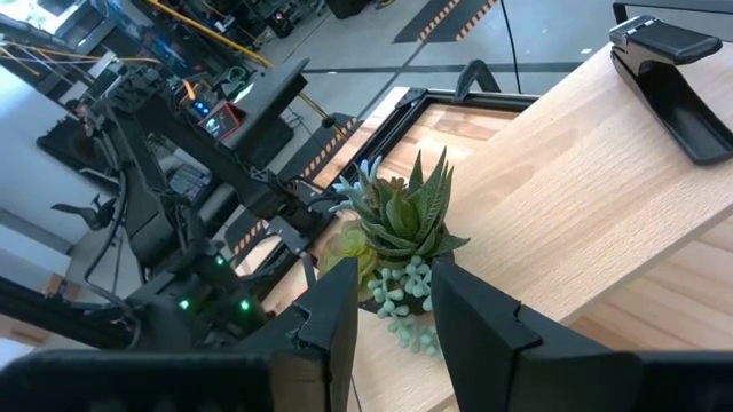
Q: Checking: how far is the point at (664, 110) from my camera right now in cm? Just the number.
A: 28.9
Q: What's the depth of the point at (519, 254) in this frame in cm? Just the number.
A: 29.7
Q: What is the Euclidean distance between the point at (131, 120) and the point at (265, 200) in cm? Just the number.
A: 25.0
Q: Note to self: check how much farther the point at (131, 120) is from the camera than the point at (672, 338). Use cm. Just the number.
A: 16.0
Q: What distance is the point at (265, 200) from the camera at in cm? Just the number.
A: 67.6
